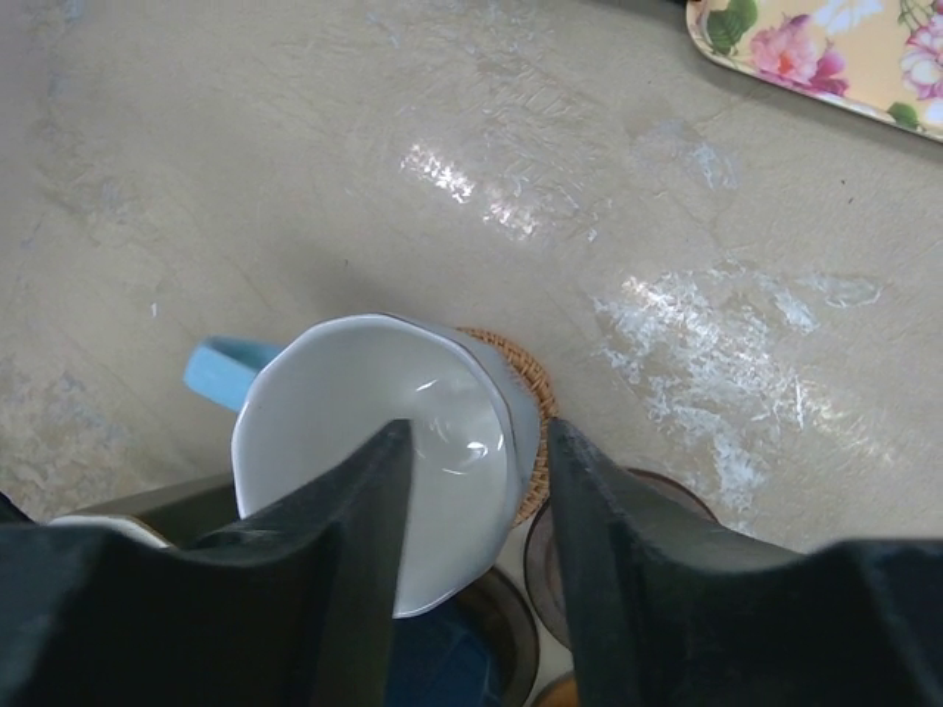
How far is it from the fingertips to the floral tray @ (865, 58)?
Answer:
9.0 inches.
